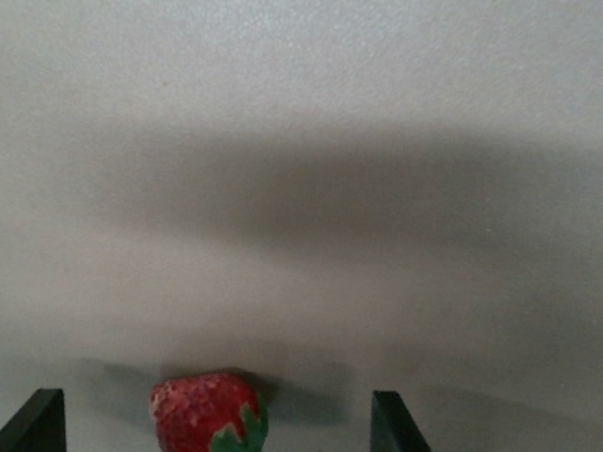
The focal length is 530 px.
As far as I can tell, the point at (237, 147) is 14.3 cm from the camera.
The distance between the lens and the point at (285, 215) is 14.8 cm.
The distance from the camera to the point at (97, 123) comes out to 14.3 cm.
The range from the camera to the point at (211, 354) is 16.1 cm.
The point at (33, 301) has a depth from the camera of 16.1 cm.
Taking depth into account, the point at (237, 147) and the point at (312, 95) are 2.4 cm apart.
In camera coordinates, the point at (312, 95) has a depth of 13.8 cm.
